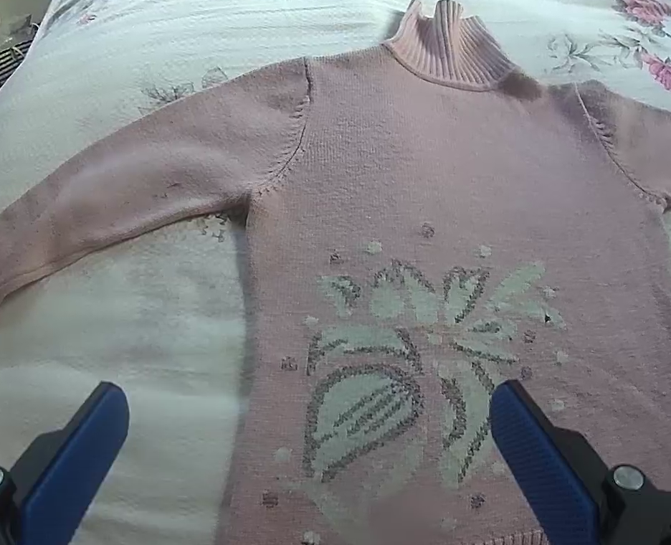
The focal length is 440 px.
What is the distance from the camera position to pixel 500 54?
0.450 meters

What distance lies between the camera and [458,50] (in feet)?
1.527

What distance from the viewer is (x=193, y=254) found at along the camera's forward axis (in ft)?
1.148

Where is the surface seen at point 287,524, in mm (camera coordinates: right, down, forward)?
(-29, 164, 252)

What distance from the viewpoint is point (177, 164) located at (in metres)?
0.381

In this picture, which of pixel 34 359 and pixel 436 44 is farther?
pixel 436 44

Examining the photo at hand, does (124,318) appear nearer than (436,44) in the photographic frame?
Yes

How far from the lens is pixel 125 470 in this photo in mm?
264

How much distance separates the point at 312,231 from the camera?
358mm

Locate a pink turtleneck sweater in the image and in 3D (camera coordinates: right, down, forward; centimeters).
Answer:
(452, 197), at (10.6, -6.7, 38.2)

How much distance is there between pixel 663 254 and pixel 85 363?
54.0cm

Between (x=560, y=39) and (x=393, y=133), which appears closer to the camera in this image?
(x=393, y=133)

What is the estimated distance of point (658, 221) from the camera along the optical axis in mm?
368

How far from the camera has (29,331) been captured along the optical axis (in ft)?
1.024

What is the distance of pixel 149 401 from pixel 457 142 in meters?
0.358

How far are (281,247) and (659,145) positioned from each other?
1.476 ft

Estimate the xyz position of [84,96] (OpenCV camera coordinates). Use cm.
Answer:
(-28.7, -20.3, 41.9)

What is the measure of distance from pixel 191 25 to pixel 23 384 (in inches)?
17.98
